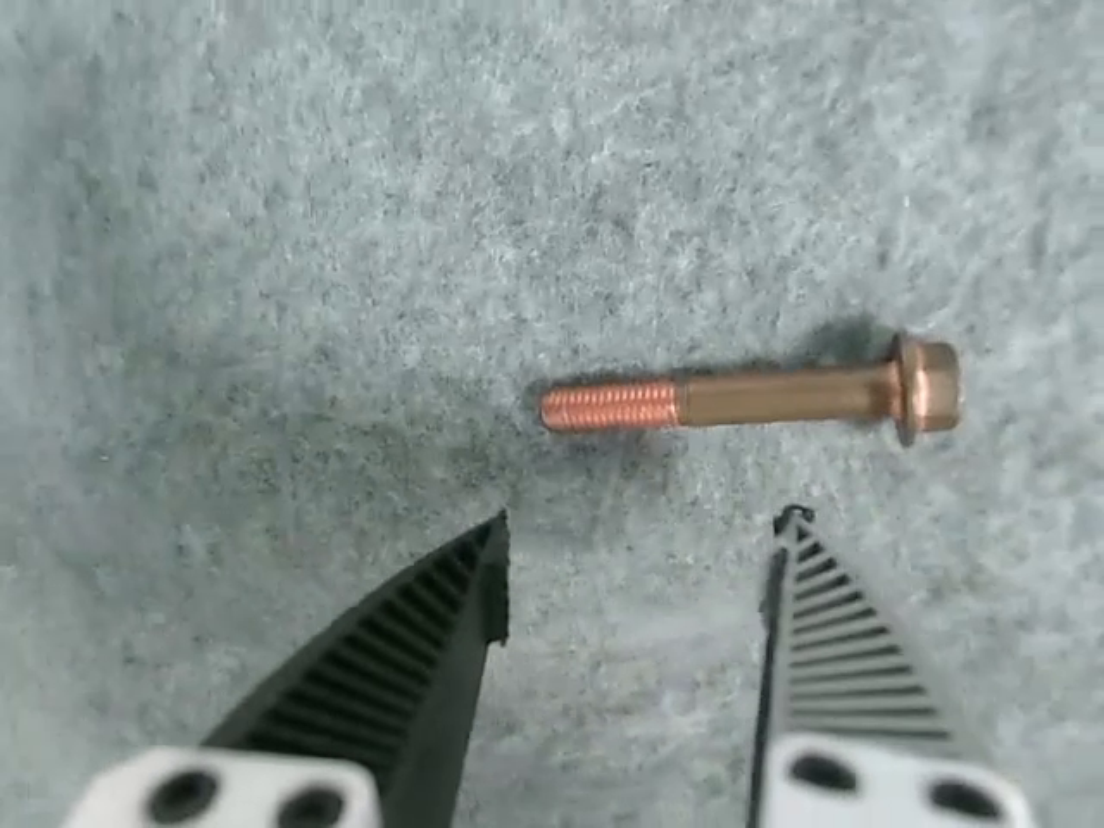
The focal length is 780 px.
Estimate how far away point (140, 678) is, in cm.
19.9
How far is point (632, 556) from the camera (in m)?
0.16
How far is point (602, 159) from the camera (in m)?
0.15
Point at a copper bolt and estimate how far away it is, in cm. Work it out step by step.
Position in the image: (740, 399)
Edge pixels: (617, 379), (960, 389)
Size in the image = √((960 − 617)² + (389 − 379)²) = 343 px
Physical size ≈ 6.0 cm
Depth = focal length × physical size ÷ size in the image = 780 × 6.0 ÷ 343 = 13.6 cm
